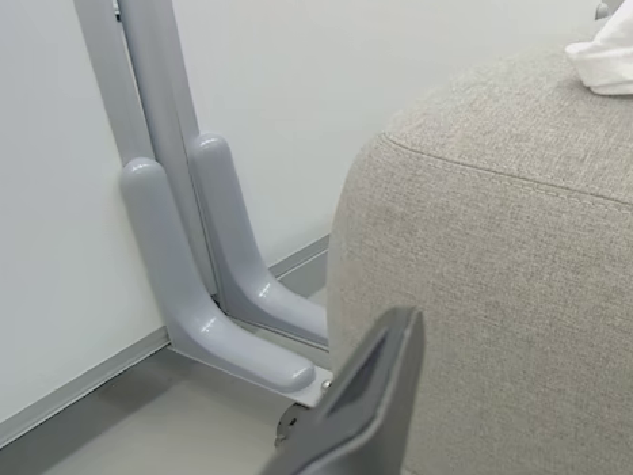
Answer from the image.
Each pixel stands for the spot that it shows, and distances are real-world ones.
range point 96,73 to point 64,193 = 3.8 inches.
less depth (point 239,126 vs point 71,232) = Point 71,232.
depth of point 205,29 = 25.6 inches.
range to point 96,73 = 23.4 inches.
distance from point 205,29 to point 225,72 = 1.7 inches.
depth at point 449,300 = 13.5 inches.
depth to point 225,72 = 26.6 inches.
